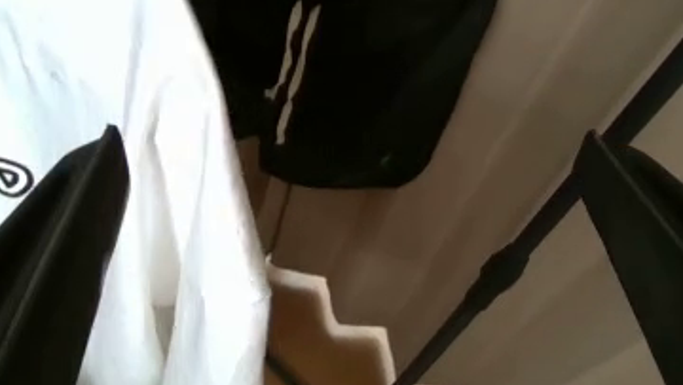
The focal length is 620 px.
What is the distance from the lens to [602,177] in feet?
0.428

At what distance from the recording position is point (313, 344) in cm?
134.3

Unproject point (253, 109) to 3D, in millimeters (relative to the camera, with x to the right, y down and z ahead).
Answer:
(-108, -103, 745)

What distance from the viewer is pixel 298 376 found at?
1.280 metres

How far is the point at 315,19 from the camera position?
2.117 ft

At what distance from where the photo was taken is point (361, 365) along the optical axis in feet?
4.385

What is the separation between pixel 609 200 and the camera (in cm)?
12.7

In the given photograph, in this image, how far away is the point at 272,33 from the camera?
65.2 centimetres

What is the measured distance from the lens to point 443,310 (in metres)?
1.189

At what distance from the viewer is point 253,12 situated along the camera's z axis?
2.060ft
